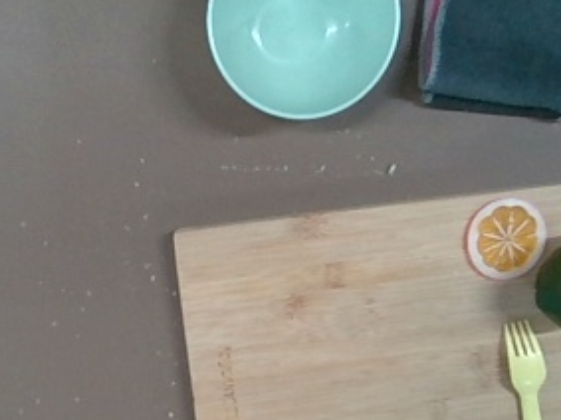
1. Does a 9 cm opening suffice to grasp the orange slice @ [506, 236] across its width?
yep
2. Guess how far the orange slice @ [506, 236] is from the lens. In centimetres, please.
53.8 cm
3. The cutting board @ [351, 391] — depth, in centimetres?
56.2 cm
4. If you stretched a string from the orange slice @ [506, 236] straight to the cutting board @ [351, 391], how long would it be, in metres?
0.155 m
